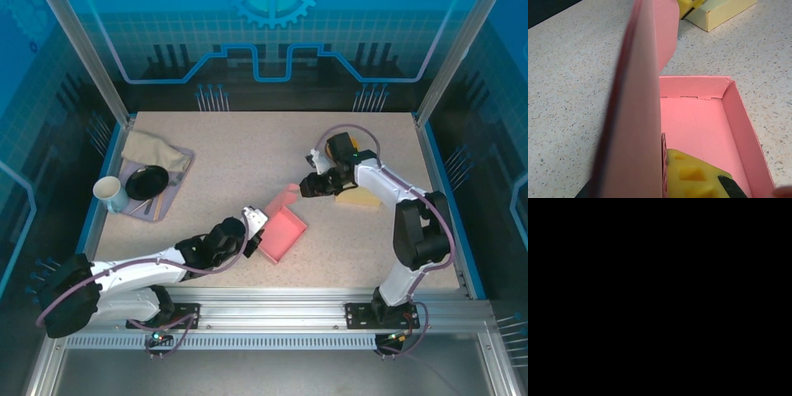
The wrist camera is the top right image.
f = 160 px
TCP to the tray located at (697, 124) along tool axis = 11.1 centimeters
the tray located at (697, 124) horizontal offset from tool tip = Right: 4.7 centimeters
